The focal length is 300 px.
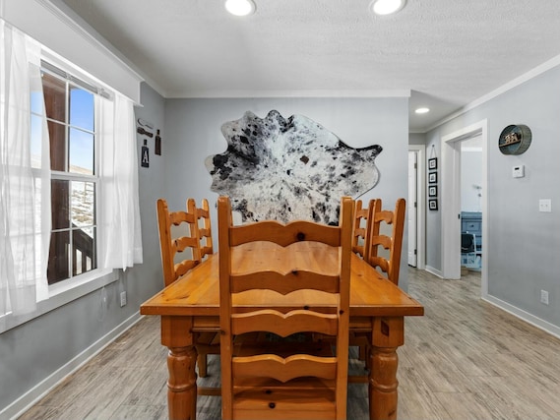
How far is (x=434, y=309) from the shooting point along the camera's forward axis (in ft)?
10.4

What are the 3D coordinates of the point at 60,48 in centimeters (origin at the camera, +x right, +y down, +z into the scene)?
(-125, -92, 176)

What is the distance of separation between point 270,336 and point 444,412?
3.95 feet

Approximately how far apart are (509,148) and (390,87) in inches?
53.7

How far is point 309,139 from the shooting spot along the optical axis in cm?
349

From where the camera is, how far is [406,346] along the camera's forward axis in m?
2.32

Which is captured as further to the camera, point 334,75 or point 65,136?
point 334,75

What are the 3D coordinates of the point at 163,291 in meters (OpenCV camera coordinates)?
(-0.48, 0.34, 1.26)

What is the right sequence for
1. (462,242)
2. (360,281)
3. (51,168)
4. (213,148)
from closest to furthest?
(360,281)
(51,168)
(213,148)
(462,242)

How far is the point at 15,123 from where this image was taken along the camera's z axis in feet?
4.84

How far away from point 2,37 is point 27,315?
1.38m

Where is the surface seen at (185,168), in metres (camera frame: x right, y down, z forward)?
(-1.09, -0.48, 3.55)

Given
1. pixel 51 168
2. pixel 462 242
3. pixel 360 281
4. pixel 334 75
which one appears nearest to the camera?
pixel 360 281

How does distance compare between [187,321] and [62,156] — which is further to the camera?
[62,156]

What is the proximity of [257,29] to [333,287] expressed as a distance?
2.02m

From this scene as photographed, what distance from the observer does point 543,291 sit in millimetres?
2675

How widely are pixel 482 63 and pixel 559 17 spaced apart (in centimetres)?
70

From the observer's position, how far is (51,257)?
6.64 feet

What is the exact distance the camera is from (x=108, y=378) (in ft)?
6.35

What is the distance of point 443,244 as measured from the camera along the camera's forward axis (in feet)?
14.6

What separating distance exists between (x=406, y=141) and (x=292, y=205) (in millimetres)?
1518

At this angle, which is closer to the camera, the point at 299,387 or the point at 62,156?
the point at 299,387

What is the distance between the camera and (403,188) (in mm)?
3487
